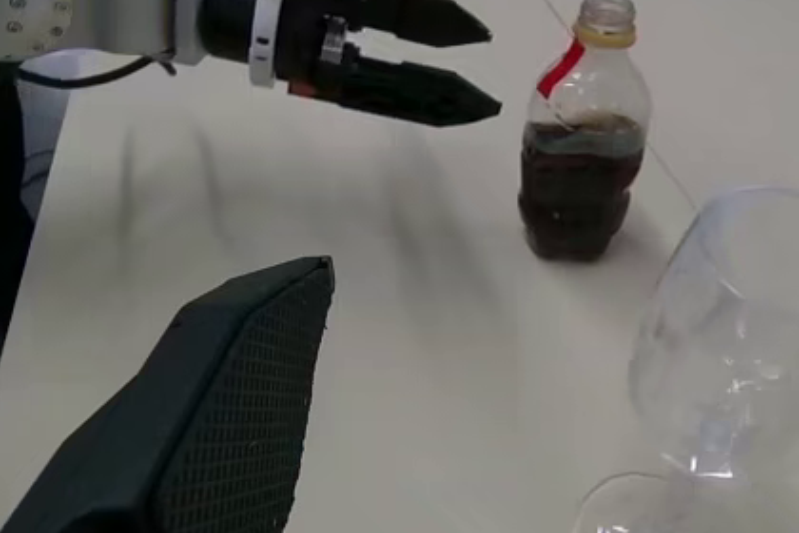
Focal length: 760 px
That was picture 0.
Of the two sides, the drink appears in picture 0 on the right.
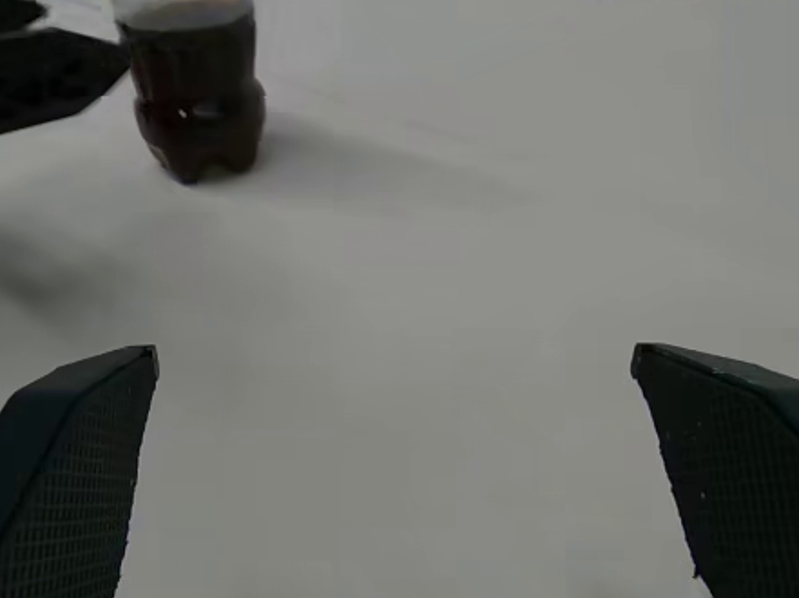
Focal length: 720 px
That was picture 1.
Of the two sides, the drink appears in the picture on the left.
